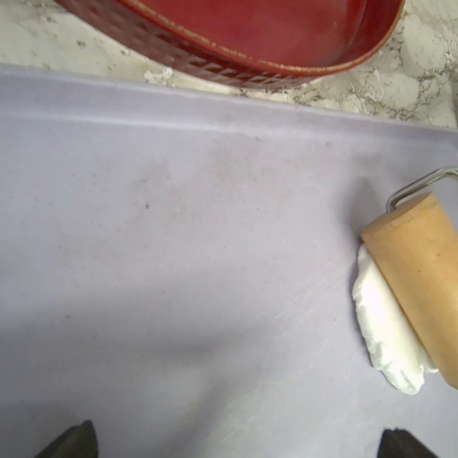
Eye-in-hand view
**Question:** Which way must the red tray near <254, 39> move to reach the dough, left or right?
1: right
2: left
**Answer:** 1

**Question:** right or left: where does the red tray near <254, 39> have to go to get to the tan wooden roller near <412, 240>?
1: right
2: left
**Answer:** 1

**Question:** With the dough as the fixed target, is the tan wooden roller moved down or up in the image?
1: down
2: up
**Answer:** 1

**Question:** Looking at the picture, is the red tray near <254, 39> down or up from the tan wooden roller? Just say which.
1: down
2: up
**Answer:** 2

